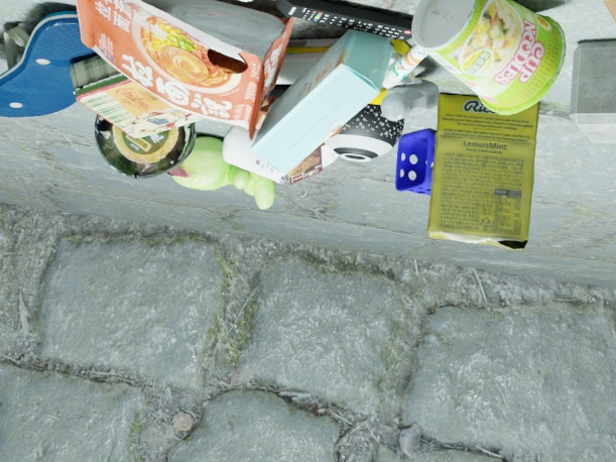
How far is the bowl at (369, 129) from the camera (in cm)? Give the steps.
Edges: (331, 149), (379, 105)
True span ≈ 8.7 cm
Span in pixels = √((379 − 331)² + (149 − 105)²) = 65 px
Focal length ≈ 930 px
Depth = focal length × true span / span in pixels = 930 × 8.7 / 65 = 124.5 cm
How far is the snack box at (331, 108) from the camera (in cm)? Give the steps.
Edges: (262, 161), (388, 39)
True span ≈ 18.1 cm
Span in pixels = √((388 − 262)² + (161 − 39)²) = 175 px
Depth = focal length × true span / span in pixels = 930 × 18.1 / 175 = 96.2 cm
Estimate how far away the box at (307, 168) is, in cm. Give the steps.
Edges: (223, 137), (336, 159)
True span ≈ 17.1 cm
Span in pixels = √((336 − 223)² + (159 − 137)²) = 115 px
Depth = focal length × true span / span in pixels = 930 × 17.1 / 115 = 138.3 cm
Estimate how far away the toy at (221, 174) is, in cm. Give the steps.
Edges: (195, 139), (273, 204)
True span ≈ 17.2 cm
Span in pixels = √((273 − 195)² + (204 − 139)²) = 102 px
Depth = focal length × true span / span in pixels = 930 × 17.2 / 102 = 156.8 cm
